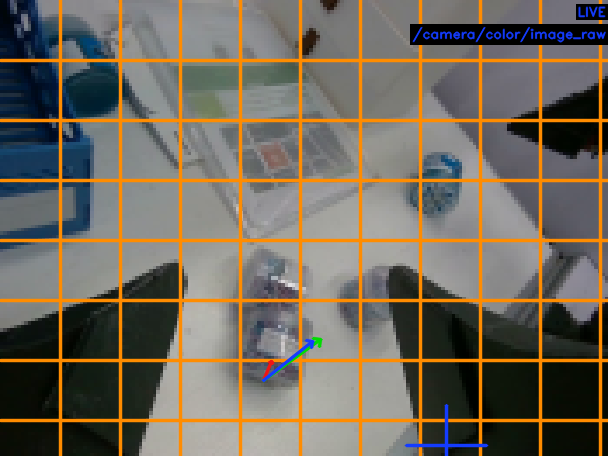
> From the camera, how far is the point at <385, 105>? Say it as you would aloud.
Fifty-six centimetres.
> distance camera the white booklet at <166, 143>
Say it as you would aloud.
Forty centimetres.
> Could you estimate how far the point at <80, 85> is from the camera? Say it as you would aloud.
Thirty-four centimetres.
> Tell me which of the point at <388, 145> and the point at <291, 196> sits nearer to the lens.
The point at <291, 196>.
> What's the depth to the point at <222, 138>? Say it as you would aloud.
Forty-four centimetres.
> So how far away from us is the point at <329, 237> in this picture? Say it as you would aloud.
Forty-six centimetres.
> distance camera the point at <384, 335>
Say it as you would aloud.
Forty-three centimetres.
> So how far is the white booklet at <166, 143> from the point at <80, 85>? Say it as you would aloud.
Nine centimetres.
